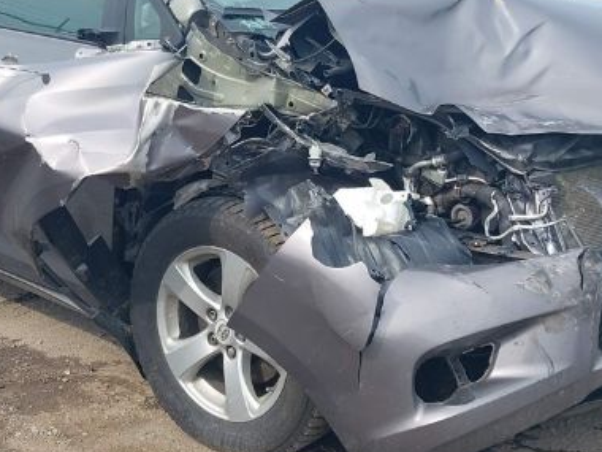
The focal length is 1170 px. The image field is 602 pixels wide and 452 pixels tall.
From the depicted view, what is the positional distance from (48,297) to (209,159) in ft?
4.04

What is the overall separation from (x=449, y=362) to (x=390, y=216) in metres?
0.41

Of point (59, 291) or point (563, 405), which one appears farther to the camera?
point (59, 291)

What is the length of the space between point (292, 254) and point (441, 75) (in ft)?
2.27

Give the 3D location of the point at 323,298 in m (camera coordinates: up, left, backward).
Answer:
(-0.19, -0.06, -3.08)

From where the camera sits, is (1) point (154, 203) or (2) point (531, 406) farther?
(1) point (154, 203)

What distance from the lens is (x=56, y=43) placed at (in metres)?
3.96

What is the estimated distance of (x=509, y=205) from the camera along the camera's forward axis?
10.7ft

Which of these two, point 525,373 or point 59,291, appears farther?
point 59,291

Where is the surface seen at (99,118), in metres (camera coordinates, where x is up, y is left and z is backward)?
(0.31, 0.59, -3.38)

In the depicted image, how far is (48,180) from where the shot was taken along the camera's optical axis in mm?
3485

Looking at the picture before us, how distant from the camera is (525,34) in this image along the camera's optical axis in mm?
3461

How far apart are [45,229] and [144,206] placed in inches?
12.9

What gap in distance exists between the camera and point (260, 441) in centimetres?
350

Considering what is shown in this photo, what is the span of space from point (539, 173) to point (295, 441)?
104 cm

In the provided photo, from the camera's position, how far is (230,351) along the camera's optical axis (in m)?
3.55

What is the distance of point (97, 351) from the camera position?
181 inches

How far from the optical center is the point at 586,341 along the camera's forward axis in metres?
3.06

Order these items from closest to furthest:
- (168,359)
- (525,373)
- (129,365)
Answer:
(525,373)
(168,359)
(129,365)

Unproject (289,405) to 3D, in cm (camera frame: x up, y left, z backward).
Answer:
(-51, 4, -338)

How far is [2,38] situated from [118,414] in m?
1.40

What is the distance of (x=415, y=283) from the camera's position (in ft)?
9.95

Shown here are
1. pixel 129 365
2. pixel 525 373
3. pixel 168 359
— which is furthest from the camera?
pixel 129 365
